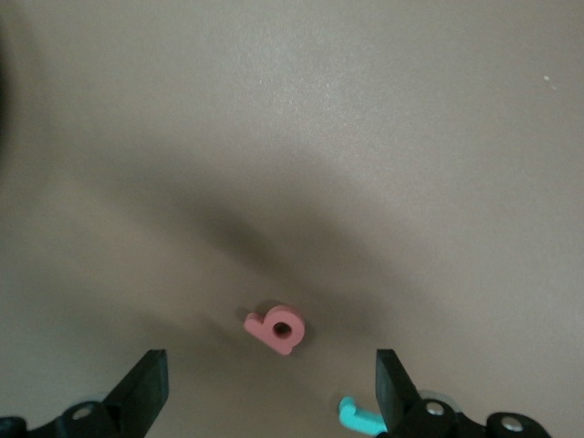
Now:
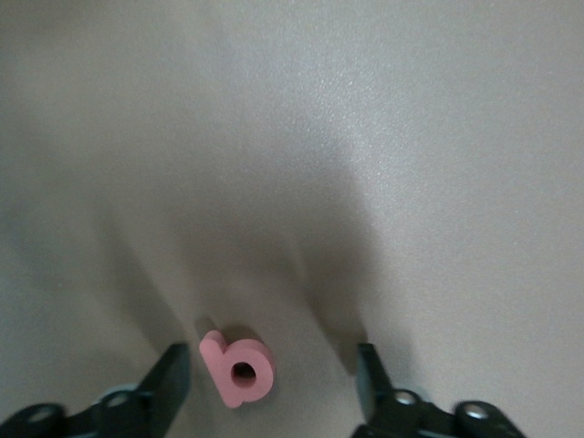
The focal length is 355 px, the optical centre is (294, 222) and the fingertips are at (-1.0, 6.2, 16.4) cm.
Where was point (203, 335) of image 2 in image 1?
[243, 319]
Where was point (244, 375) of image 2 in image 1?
[283, 331]
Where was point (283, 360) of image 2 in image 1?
[310, 311]
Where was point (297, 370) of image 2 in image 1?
[325, 317]
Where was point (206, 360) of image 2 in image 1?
[254, 333]
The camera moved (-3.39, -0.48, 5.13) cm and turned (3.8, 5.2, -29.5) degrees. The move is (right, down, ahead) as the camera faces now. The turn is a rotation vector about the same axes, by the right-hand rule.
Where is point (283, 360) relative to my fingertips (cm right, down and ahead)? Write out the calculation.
Same point in image 1: (310, 311)
Lens distortion: small
Without the rotation = (310, 311) rotated by (-3.8, -5.2, 29.5) degrees = (226, 324)
Parallax in x = 226 - 283 = -57 px
Pixels from centre = 226 - 294 = -68 px
Depth = (focal length × move right - pixels from centre × move ahead) / parallax = (355 × (-3.39) - (-68) × 5.13) / (-57) = (-1203.45 - (-348.84)) / (-57) = -854.61 / (-57) = 15.0 cm
Right of the camera = (x - centre x) × depth / focal length = (283 - 294) × 15.0 / 355 = -0.5 cm
Down from the camera = (y - centre y) × depth / focal length = (360 - 222) × 15.0 / 355 = 5.8 cm
From the fingertips = (right, down, depth) - fingertips = (-0.5, 5.8, 15.0) - (-1.0, 6.2, 16.4) = (0.5, -0.4, -1.4) cm
Between the fingers? yes
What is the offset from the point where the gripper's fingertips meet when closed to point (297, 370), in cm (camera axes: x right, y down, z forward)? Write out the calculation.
Same point in image 1: (325, 317)
Lens distortion: small
Without the rotation = (325, 317) rotated by (-3.8, -5.2, 29.5) degrees = (236, 337)
Parallax in x = 236 - 297 = -61 px
Pixels from centre = 236 - 294 = -58 px
Depth = (focal length × move right - pixels from centre × move ahead) / parallax = (355 × (-3.39) - (-58) × 5.13) / (-61) = (-1203.45 - (-297.54)) / (-61) = -905.91 / (-61) = 14.9 cm
Right of the camera = (x - centre x) × depth / focal length = (297 - 294) × 14.9 / 355 = 0.1 cm
Down from the camera = (y - centre y) × depth / focal length = (370 - 222) × 14.9 / 355 = 6.2 cm
From the fingertips = (right, down, depth) - fingertips = (0.1, 6.2, 14.9) - (-1.0, 6.2, 16.4) = (1.1, 0.0, -1.5) cm
Between the fingers? yes
